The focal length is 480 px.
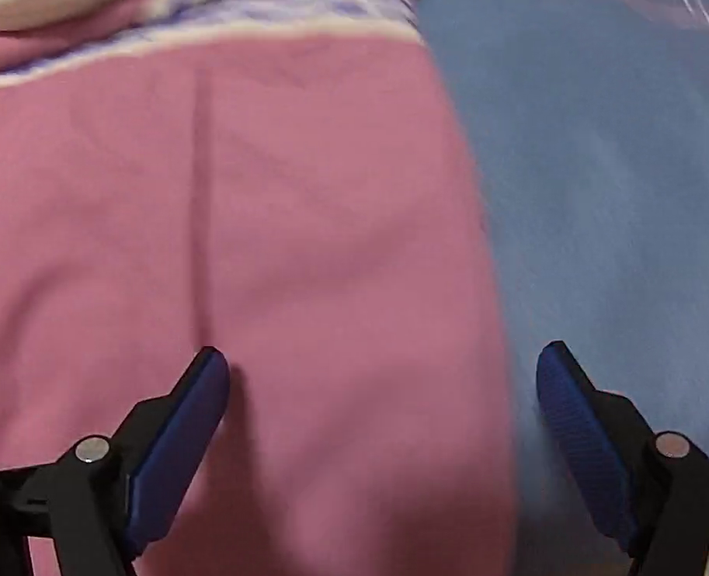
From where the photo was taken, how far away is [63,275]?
133mm

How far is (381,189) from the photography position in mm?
146

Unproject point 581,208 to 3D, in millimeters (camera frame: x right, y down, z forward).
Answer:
(78, -26, 151)

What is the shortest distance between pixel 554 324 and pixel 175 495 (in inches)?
4.42

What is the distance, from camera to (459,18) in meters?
0.21

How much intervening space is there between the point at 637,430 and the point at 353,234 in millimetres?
94

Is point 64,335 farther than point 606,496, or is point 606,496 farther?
point 64,335

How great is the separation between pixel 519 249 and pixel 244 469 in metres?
0.10

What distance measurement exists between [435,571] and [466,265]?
0.09 m

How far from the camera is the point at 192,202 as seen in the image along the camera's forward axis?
147 millimetres

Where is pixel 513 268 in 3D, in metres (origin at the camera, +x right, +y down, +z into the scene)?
(0.049, -0.005, 0.144)

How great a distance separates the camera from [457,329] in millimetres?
128

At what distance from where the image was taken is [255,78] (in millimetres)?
165

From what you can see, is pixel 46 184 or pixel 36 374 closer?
pixel 36 374

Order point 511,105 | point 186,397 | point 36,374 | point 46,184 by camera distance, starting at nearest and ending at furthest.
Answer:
1. point 186,397
2. point 36,374
3. point 46,184
4. point 511,105

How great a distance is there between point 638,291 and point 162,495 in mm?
145

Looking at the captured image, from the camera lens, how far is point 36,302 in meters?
0.13

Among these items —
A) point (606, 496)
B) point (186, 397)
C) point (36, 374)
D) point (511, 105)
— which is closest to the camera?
point (606, 496)

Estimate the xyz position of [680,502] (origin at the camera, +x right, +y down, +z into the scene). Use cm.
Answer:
(5.0, 3.6, 5.7)

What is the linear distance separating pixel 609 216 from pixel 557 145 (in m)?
0.04

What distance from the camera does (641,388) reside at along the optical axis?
0.411 feet

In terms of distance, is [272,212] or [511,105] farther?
[511,105]

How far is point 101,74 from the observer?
171 mm
